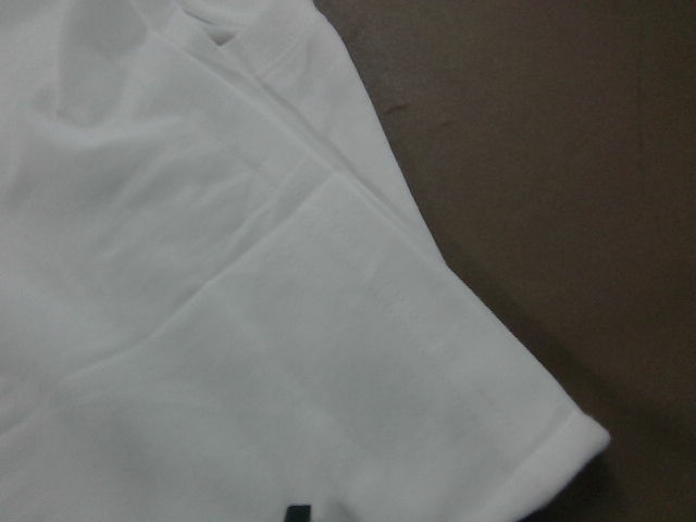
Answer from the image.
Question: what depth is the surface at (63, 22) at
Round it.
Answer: 24 centimeters

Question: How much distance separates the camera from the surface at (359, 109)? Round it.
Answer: 19 centimeters

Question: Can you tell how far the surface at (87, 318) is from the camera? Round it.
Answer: 19 centimeters

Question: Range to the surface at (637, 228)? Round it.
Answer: 16 centimeters

